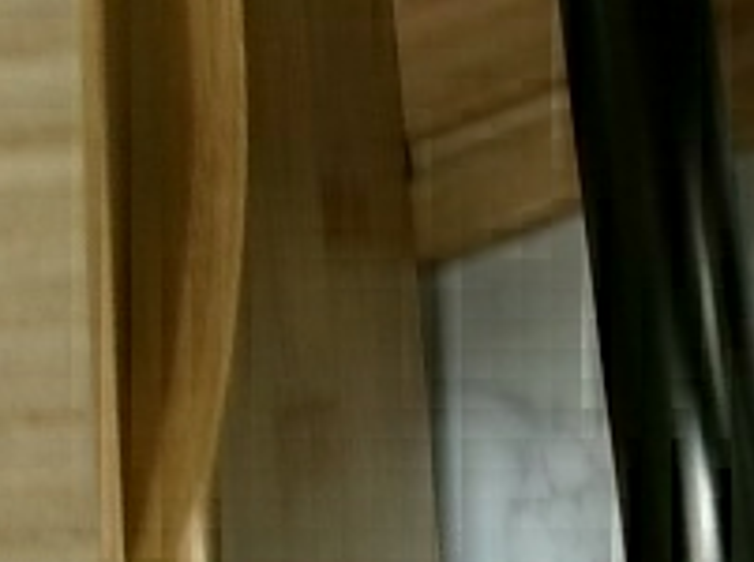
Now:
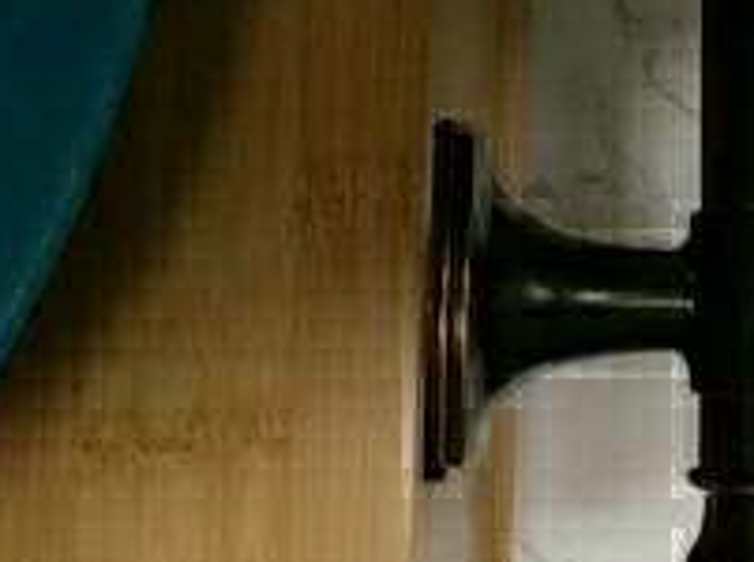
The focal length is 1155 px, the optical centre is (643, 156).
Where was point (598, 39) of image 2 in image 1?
out of view
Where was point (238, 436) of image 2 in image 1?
out of view
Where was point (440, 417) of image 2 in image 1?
moved
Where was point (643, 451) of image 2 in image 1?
out of view
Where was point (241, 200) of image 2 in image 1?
out of view
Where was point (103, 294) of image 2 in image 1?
out of view
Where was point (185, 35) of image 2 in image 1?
out of view
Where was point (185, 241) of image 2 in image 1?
out of view
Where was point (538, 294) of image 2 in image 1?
out of view
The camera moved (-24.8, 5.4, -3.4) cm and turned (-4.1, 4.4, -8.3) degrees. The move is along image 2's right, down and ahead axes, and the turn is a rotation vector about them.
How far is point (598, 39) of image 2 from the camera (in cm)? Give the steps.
In image 1: out of view, so can't triangulate
Depth by eye ~ 26.0 cm
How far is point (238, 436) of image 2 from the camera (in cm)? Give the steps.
In image 1: out of view, so can't triangulate
Depth by eye ~ 13.2 cm
